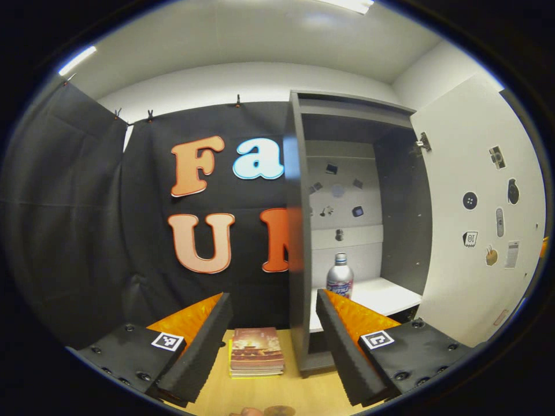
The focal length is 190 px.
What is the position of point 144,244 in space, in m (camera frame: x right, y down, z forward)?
(-0.694, 0.213, 0.766)

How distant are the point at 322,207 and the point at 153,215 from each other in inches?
32.45

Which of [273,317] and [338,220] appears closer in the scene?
[338,220]

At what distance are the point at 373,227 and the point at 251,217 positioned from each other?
0.505m

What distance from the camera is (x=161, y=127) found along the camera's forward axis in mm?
853

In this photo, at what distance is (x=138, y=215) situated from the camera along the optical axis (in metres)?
0.774

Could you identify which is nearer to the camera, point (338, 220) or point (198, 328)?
point (198, 328)

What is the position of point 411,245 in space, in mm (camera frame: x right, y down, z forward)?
(417, 129, 451)

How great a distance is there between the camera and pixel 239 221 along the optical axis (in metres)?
0.799

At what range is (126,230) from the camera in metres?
0.707

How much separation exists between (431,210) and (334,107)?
0.401 metres

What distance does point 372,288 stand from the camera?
0.524 meters

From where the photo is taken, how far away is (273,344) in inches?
19.11

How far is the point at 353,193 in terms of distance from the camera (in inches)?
25.20

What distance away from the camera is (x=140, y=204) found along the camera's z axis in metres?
0.789

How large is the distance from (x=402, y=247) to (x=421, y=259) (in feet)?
0.344

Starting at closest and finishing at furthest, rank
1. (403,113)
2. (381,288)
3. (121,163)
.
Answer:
1. (403,113)
2. (381,288)
3. (121,163)
